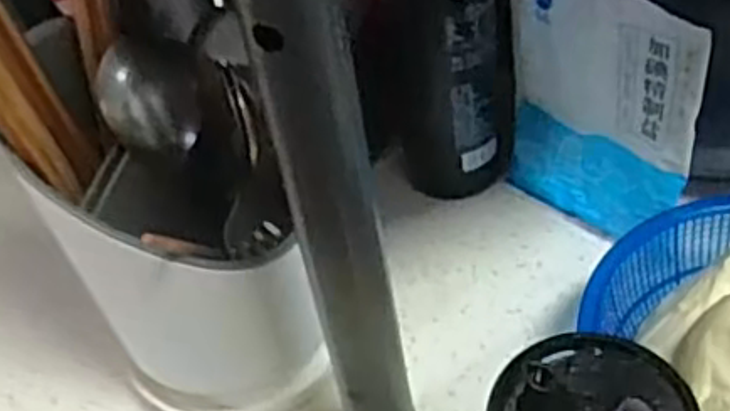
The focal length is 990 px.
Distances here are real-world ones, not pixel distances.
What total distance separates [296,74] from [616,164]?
0.288 m

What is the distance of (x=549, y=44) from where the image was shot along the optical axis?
0.538 m

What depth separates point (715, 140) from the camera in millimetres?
546

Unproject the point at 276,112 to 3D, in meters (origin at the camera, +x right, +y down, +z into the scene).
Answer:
(-0.027, -0.029, 0.326)

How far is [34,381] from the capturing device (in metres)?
0.556

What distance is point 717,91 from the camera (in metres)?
0.521

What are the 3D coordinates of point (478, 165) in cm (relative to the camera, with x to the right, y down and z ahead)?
(6.9, -2.3, 59.4)

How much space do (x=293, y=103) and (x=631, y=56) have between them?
0.806 ft

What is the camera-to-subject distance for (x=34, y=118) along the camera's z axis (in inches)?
16.10

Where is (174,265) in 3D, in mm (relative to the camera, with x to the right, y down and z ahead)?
(-78, 26, 425)

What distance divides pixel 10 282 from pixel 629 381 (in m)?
0.403

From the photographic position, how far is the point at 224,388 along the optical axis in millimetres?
512

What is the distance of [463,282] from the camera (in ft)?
1.851

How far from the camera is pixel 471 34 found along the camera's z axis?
531 millimetres

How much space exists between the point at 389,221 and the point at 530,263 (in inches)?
3.53

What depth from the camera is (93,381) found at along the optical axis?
54.7 cm
